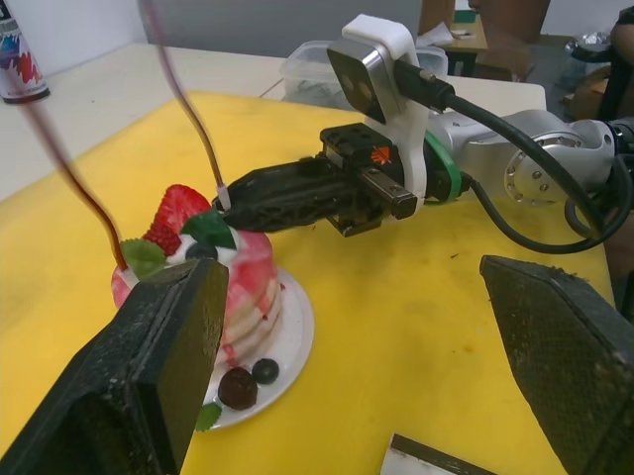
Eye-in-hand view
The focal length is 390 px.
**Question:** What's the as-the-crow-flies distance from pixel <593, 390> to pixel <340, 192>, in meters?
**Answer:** Around 0.167 m

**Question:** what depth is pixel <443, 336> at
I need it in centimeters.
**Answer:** Around 23.3 cm

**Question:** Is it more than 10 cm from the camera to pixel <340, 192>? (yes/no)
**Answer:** Yes

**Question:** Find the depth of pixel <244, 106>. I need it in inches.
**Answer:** Around 19.7 in

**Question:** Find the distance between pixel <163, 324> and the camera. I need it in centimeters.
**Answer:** Around 6.5 cm

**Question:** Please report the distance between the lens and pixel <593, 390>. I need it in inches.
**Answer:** Around 2.4 in

